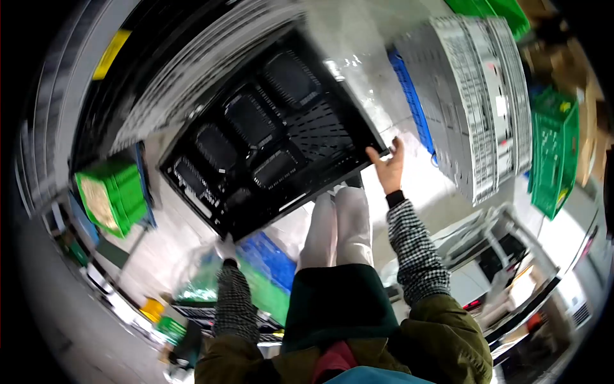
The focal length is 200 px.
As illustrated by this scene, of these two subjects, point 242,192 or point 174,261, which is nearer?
point 242,192

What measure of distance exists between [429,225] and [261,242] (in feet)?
3.427

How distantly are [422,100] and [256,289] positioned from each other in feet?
3.696

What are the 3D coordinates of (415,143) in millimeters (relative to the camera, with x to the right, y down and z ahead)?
(513, -268, 917)

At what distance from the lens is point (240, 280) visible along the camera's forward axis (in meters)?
0.488

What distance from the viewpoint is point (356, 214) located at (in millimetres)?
753

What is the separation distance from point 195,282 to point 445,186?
1.417 m

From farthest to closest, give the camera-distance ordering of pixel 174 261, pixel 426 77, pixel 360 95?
pixel 174 261 → pixel 360 95 → pixel 426 77

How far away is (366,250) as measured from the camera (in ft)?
2.082

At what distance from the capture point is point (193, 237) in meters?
1.220

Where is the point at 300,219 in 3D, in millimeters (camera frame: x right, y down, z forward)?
(-99, 144, 1150)

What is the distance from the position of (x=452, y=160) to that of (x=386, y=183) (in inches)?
14.25

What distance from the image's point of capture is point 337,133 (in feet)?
1.911

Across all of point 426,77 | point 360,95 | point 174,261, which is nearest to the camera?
point 426,77

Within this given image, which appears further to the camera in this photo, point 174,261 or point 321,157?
point 174,261

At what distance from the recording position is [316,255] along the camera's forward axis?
0.679 m

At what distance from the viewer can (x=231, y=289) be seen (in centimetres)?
42.9

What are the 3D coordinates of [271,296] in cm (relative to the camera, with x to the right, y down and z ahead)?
(-24.4, 54.3, 93.9)

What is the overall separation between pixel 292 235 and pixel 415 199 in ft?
2.534

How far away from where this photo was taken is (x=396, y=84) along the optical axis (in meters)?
0.766

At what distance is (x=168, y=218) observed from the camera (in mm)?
1202

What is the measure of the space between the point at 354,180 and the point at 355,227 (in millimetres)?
325

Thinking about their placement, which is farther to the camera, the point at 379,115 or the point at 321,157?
the point at 379,115
